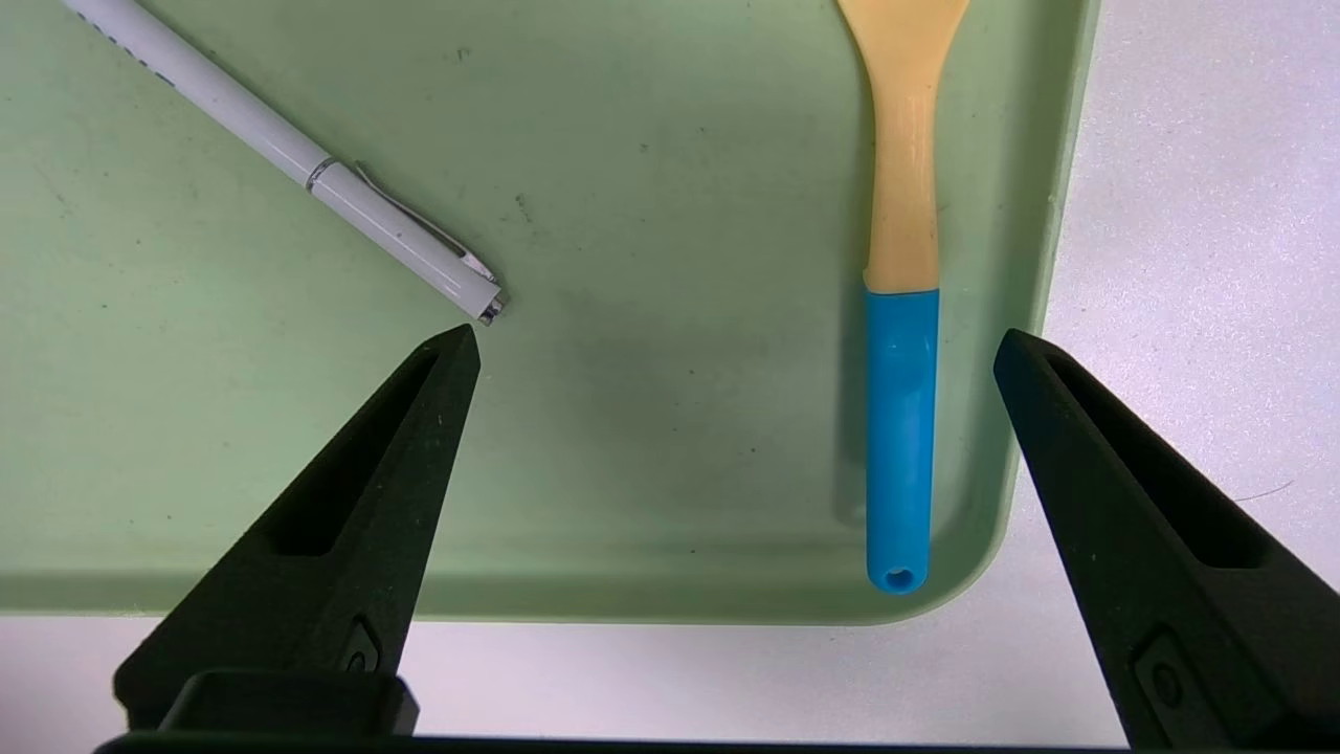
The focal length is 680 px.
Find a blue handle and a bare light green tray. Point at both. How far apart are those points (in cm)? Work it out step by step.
Blue handle: pixel (900, 315), depth ≈ 13.9 cm
Bare light green tray: pixel (625, 137), depth ≈ 14.2 cm
Offset in the image plane ≈ 6.8 cm
Depth offset = 14.2 - 13.9 = 0.3 cm
Total distance = sqrt(offset in the image plane^2 + depth offset^2) = sqrt(6.8^2 + 0.3^2) = 6.8 cm
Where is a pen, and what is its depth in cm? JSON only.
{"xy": [416, 242], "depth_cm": 14.8}
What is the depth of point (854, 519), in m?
0.182
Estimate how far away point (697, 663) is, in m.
0.214
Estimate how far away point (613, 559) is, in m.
0.195
